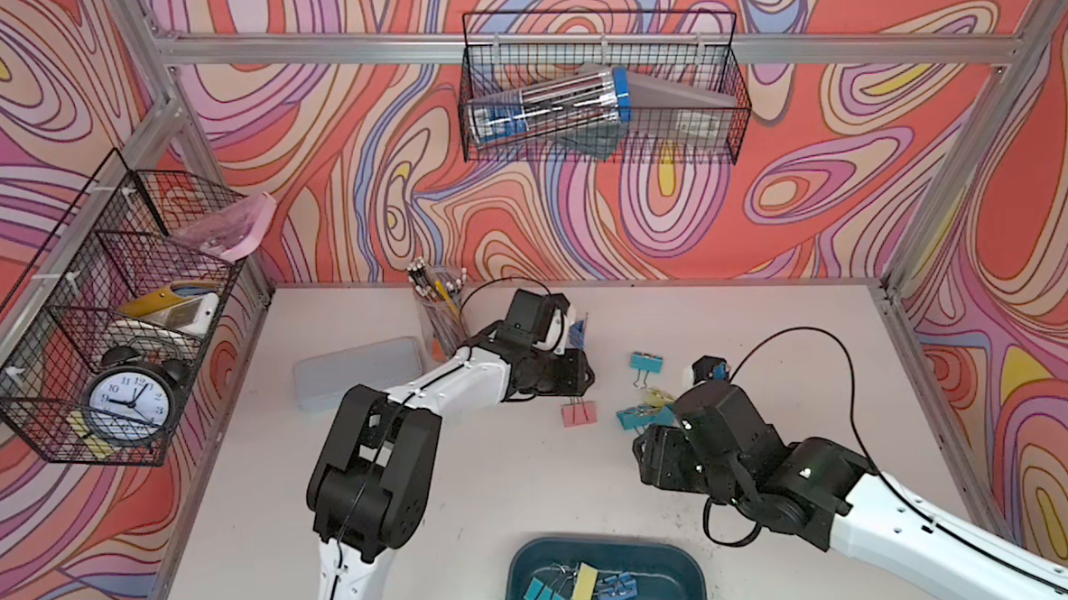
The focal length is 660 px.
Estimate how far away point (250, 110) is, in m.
0.99
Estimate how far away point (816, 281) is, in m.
1.26
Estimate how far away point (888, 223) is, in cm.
117.5
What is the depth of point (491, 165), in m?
1.08
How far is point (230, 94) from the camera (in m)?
0.97
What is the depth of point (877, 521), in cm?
50.5
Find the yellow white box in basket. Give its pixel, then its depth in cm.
(189, 305), 75.9 cm
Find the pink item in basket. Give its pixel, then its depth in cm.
(230, 232), 78.4 cm
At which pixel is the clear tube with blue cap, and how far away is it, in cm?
(599, 97), 79.7 cm
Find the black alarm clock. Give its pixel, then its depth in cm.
(131, 401), 68.9 cm
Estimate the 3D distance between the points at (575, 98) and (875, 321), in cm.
71.6
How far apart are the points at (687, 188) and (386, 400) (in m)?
0.72
